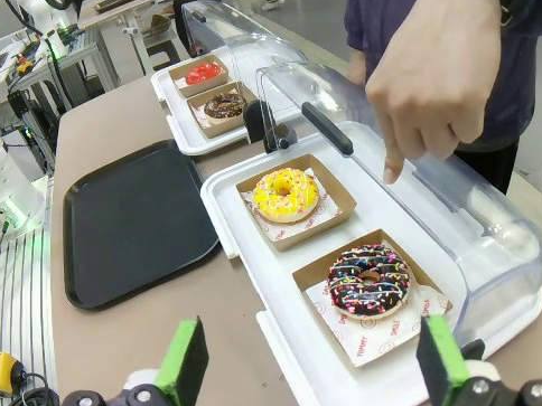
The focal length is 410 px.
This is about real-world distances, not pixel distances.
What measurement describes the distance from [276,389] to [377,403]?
4.31 inches

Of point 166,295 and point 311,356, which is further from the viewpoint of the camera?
point 166,295

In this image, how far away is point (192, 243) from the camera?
2.005 ft

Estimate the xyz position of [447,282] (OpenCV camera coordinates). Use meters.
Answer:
(0.199, 0.090, 0.428)

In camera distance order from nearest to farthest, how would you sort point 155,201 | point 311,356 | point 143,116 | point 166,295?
point 311,356
point 166,295
point 155,201
point 143,116

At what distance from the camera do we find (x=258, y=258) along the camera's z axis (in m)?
0.54

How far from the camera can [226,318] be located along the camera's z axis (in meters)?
0.49

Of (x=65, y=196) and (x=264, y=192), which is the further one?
(x=65, y=196)

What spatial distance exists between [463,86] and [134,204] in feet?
2.08

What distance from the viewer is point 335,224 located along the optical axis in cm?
53.7

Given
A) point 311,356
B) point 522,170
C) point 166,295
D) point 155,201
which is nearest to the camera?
point 311,356

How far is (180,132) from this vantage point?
842mm

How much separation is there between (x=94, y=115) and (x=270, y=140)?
705 millimetres

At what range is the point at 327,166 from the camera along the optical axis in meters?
0.64

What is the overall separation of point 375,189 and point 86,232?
52.7cm

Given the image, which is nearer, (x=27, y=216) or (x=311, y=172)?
(x=311, y=172)

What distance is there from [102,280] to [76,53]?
1417 mm

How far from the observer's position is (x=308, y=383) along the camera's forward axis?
1.277ft

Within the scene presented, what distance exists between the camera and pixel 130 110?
1061 millimetres

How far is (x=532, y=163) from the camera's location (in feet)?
5.57

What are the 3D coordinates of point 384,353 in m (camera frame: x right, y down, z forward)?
(0.114, 0.153, 0.383)

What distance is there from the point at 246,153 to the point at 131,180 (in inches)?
9.78

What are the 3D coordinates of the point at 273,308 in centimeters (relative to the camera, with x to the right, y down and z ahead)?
(0.3, 12.6, 47.8)
